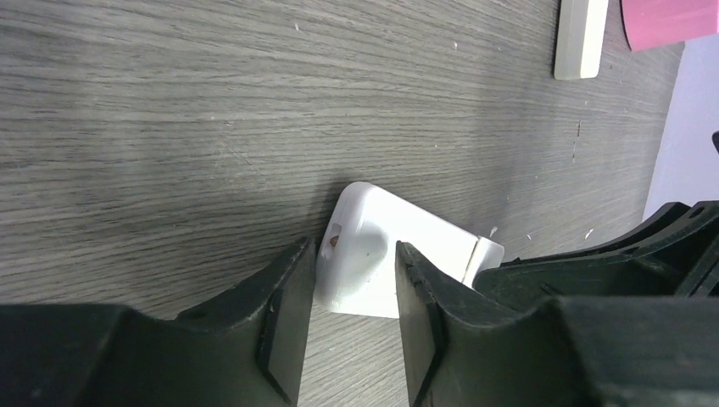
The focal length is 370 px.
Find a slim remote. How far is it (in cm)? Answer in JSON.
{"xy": [582, 38], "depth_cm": 25.0}
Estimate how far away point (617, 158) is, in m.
0.438
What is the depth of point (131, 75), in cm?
10.0
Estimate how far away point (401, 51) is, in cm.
16.6
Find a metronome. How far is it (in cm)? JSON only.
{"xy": [665, 21], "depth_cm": 33.6}
